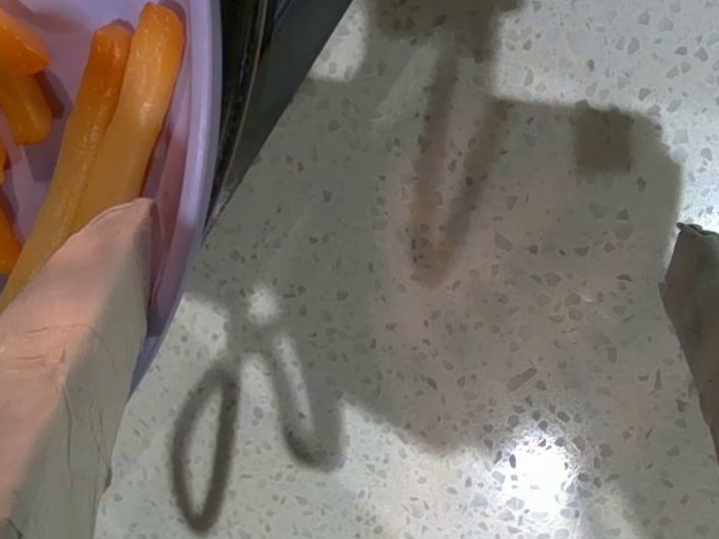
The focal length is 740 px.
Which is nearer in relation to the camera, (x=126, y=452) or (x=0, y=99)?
(x=0, y=99)

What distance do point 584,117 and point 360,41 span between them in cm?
6.1

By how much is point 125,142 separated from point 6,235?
4.4 centimetres

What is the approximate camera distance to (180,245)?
4.76 inches

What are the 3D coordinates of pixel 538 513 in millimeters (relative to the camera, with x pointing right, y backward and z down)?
(50, -206, 68)

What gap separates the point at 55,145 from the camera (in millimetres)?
151

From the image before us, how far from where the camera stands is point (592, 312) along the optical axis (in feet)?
0.622

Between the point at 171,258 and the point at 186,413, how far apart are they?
129 millimetres

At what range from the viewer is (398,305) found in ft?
0.673

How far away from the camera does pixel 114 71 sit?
0.134 metres

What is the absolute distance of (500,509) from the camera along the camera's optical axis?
0.209 metres

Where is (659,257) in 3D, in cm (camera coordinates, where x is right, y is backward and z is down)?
(7.4, -18.2, -0.3)

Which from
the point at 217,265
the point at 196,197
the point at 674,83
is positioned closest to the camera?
the point at 196,197

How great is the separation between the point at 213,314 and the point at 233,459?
4.7 centimetres

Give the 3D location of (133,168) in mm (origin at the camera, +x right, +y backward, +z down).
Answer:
(-40, -129, -18)

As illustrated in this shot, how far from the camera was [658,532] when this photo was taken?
0.198 m

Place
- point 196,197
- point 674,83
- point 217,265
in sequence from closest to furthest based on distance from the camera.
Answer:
point 196,197
point 674,83
point 217,265

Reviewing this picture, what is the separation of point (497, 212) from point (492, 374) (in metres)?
0.044

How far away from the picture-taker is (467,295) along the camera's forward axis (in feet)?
0.651

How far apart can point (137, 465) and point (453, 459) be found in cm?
11.0

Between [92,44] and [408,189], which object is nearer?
[92,44]

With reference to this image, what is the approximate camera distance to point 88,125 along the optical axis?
134mm

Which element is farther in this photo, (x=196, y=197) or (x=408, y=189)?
(x=408, y=189)
